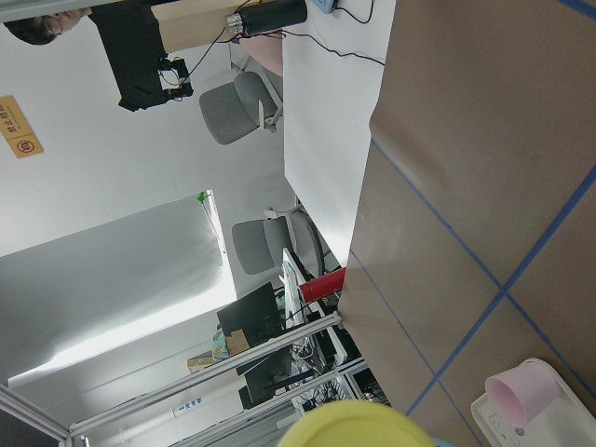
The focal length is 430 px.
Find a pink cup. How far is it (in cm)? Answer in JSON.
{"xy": [520, 391], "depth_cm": 60.0}
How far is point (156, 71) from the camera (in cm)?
124.5
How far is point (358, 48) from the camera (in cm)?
102.8
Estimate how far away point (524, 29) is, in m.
0.495
